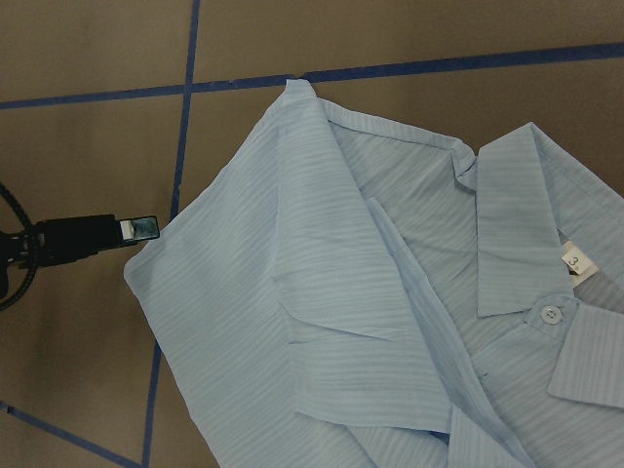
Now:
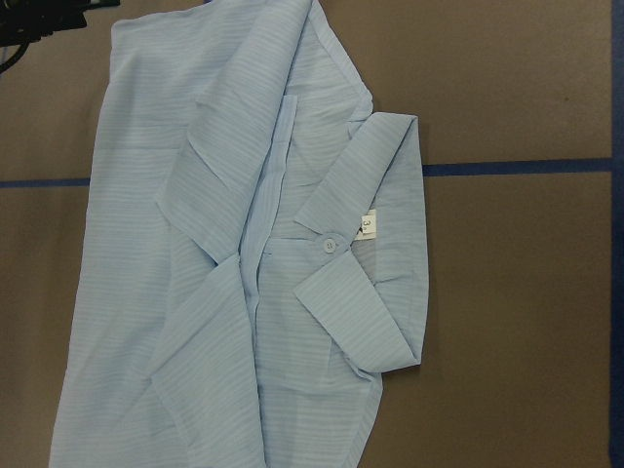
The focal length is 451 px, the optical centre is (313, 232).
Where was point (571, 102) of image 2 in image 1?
out of view
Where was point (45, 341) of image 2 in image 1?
hidden
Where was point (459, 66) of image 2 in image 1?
out of view
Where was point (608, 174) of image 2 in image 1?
out of view
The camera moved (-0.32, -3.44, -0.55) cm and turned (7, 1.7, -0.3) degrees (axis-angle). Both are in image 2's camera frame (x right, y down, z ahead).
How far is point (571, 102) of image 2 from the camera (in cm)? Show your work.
Same point in image 1: out of view, so can't triangulate
Depth by eye: about 33.2 cm
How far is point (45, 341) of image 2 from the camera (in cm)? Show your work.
Same point in image 1: hidden, so can't triangulate
Depth by eye: about 52.6 cm
